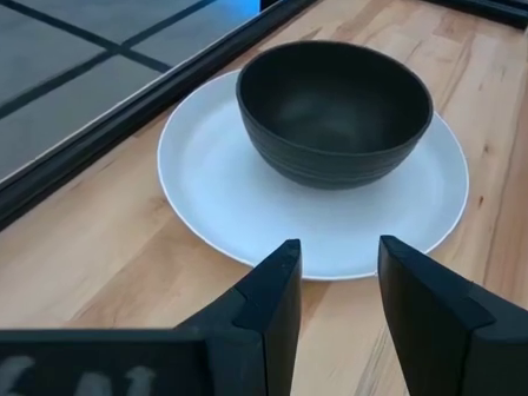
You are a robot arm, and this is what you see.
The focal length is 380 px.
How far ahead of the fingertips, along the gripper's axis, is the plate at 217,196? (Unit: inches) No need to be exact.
7 in
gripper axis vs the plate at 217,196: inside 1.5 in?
No
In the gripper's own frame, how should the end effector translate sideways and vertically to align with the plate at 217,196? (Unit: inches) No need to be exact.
Left: 3 in and down: 2 in
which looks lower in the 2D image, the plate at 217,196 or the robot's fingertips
The robot's fingertips
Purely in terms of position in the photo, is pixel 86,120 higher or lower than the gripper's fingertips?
Higher
